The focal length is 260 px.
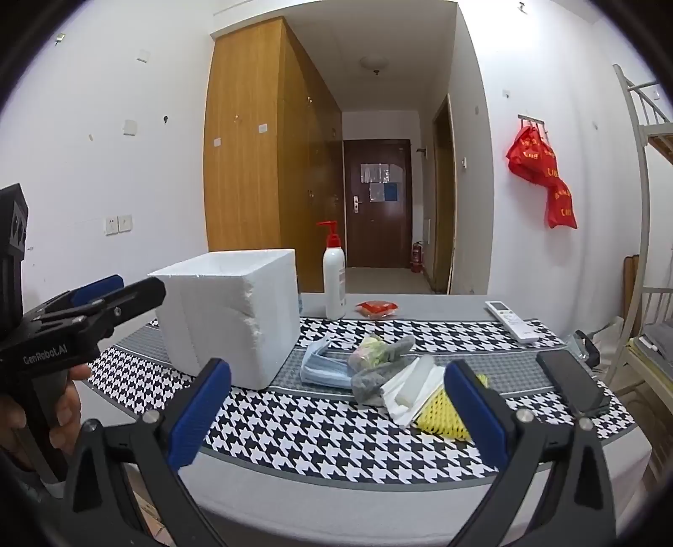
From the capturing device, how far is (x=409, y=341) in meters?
0.333

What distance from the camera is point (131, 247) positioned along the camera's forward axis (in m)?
1.017

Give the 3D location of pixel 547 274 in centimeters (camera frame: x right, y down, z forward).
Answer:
(130.1, -7.7, 120.0)

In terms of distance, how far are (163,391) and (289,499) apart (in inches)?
9.88

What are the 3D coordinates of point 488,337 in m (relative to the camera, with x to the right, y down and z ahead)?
(0.286, 0.096, 0.419)

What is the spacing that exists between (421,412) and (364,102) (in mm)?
3958

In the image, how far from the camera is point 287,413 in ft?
0.912

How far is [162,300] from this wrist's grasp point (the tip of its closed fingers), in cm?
11.3

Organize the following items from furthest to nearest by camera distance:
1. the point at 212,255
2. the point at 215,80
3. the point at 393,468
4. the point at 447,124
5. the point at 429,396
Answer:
the point at 447,124 → the point at 215,80 → the point at 212,255 → the point at 429,396 → the point at 393,468

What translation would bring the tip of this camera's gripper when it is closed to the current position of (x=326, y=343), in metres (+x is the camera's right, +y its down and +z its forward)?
(-0.018, 0.053, 0.273)

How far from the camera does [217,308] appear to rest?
0.285 m

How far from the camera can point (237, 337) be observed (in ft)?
0.960

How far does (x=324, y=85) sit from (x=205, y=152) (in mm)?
1839

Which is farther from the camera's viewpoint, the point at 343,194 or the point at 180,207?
the point at 343,194

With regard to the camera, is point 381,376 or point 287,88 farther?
point 287,88

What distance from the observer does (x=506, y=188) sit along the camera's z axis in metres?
1.128

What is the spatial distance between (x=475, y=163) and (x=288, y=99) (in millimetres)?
1364

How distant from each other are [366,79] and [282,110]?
1694 mm

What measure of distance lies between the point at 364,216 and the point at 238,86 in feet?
9.313

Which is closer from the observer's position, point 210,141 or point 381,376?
point 381,376

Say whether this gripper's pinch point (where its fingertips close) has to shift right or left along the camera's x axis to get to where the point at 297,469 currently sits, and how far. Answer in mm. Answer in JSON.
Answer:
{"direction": "left", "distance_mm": 39}

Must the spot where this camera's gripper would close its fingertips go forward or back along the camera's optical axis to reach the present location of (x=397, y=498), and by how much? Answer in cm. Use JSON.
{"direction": "forward", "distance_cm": 3.4}

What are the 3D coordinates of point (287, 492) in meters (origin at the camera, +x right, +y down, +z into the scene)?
(-0.044, 0.185, 0.174)

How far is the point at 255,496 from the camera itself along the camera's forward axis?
165mm

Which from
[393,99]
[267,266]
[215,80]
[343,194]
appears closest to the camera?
[267,266]

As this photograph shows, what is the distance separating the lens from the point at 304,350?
16.63 inches

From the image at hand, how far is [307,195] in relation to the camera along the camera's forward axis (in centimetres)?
209.5
